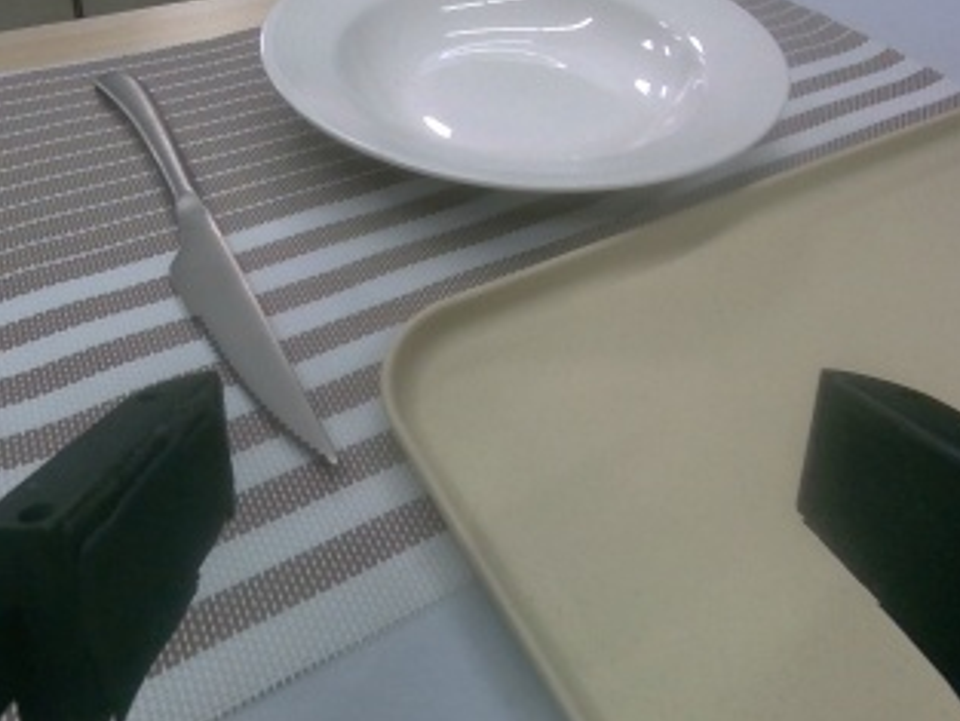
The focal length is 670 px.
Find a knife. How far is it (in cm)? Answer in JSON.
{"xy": [210, 280], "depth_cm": 21.6}
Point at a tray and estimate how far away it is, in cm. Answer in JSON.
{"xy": [602, 385], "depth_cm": 19.9}
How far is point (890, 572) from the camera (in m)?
0.077
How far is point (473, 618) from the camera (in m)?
0.156
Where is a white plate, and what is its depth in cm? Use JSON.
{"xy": [507, 90], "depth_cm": 29.8}
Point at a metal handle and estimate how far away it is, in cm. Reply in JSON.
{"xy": [127, 93], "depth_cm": 28.5}
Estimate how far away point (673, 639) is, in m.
0.154
